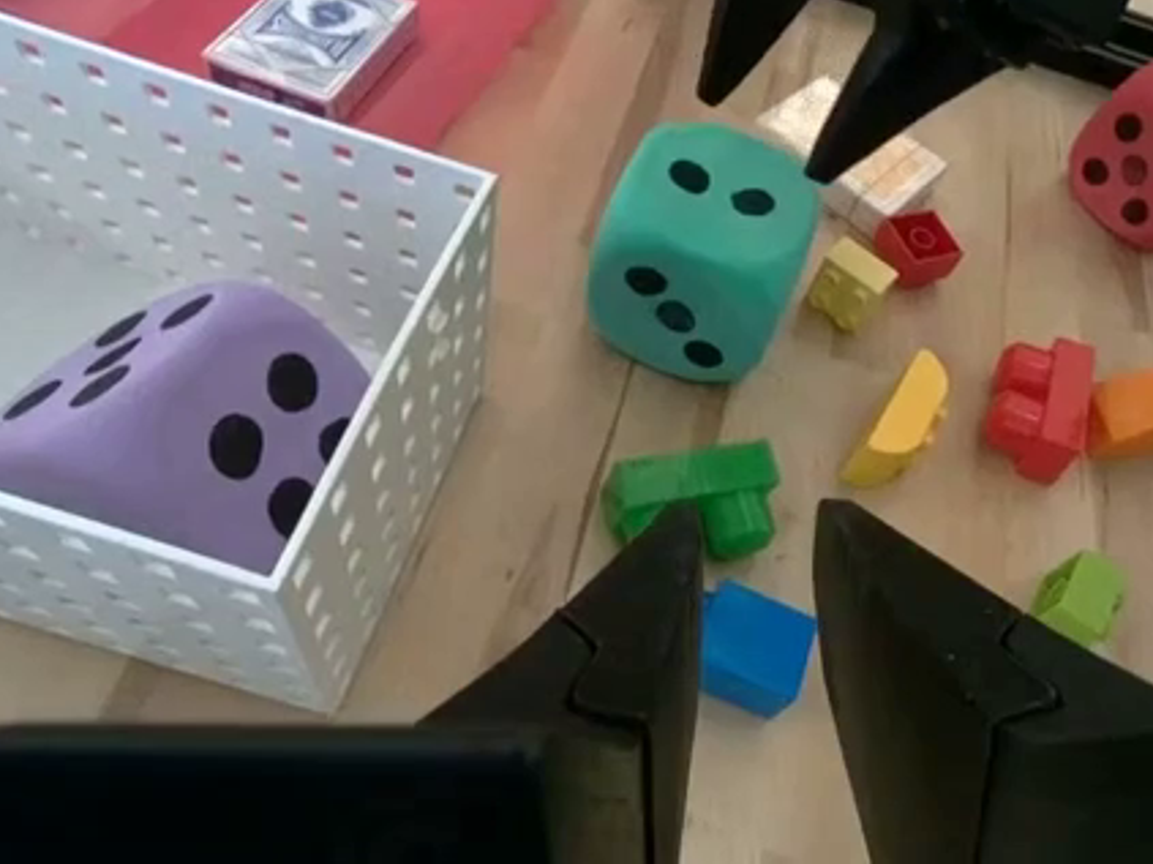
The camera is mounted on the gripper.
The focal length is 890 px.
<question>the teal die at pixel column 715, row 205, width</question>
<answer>79 mm</answer>
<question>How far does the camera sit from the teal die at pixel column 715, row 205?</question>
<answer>350 mm</answer>
